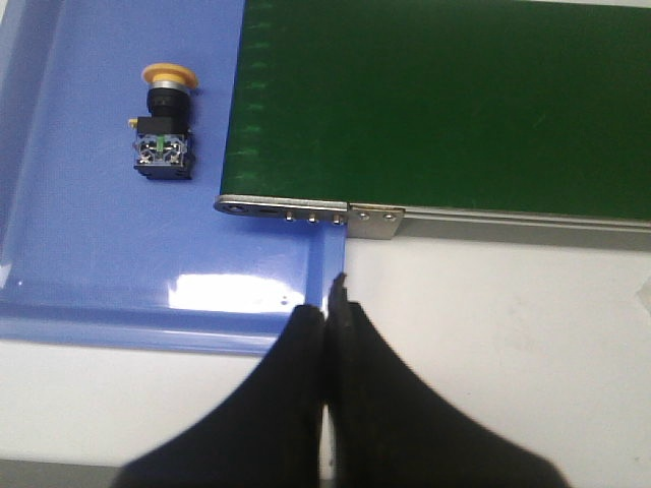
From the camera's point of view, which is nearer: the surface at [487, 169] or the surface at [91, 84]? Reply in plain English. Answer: The surface at [487, 169], it seems.
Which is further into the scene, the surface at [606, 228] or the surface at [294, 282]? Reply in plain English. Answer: Probably the surface at [294, 282].
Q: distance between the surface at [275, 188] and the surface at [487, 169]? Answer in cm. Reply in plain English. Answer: Estimated: 12.6 centimetres.
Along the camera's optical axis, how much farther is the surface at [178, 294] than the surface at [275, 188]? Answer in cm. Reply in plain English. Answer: About 4.6 centimetres.
